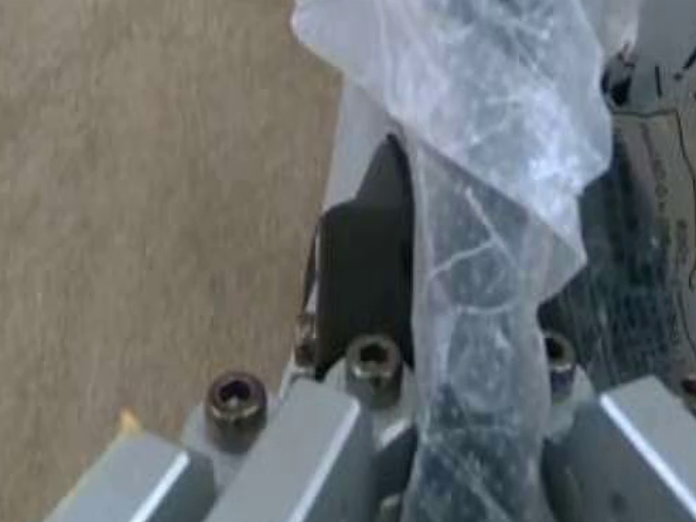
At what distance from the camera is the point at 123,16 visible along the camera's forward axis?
0.43m

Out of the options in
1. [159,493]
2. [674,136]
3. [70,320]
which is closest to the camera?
[159,493]

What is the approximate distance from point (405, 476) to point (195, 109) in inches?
13.69

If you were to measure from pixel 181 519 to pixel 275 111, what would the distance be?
355 millimetres

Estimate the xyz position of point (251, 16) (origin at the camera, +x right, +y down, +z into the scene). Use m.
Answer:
(-0.062, -0.117, 0.434)

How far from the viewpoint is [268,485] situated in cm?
8.0

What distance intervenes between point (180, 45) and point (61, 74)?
7.3 cm

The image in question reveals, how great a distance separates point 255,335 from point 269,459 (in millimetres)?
322

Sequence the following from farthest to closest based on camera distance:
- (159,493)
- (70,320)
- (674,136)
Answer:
(70,320), (674,136), (159,493)

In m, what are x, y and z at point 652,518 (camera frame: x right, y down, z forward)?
(0.036, 0.023, 0.083)

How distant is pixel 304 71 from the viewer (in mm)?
432

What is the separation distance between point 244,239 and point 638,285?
8.58 inches

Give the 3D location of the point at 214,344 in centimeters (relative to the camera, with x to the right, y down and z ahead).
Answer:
(-7.6, 3.5, 39.8)

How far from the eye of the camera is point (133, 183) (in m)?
0.41

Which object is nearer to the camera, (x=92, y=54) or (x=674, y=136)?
(x=674, y=136)

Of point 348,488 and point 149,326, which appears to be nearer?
point 348,488

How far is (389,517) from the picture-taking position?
0.10 meters

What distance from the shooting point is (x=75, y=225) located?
40.1 cm

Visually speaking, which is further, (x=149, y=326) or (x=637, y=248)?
(x=149, y=326)

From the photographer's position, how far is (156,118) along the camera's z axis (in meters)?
0.42

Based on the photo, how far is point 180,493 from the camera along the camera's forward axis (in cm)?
8.3

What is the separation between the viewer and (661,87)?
0.28 m

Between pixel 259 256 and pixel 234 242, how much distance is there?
0.02 meters
